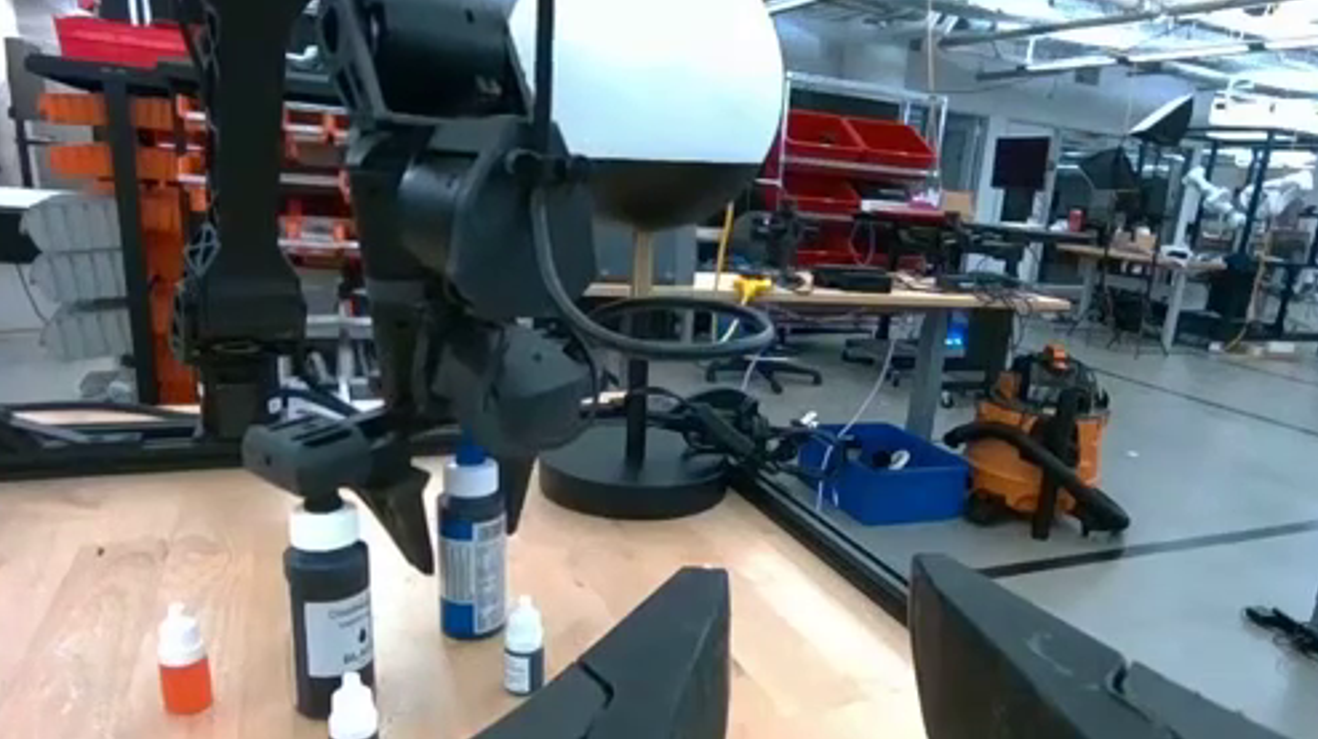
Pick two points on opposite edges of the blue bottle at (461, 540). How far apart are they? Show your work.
Actual span ≈ 3.4 cm
Endpoints: (438, 540), (505, 540)
Apparent span = 505 - 438 = 67 px
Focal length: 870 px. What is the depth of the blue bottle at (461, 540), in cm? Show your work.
Depth = focal length × actual span / apparent span = 870 × 3.4 / 67 = 44.1 cm
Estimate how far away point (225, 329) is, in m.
0.621
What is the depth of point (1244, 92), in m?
5.301
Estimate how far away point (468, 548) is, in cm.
45.4
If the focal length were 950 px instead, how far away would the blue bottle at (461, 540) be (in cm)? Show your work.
Depth = focal length × actual span / apparent span = 950 × 3.4 / 67 = 48.2 cm
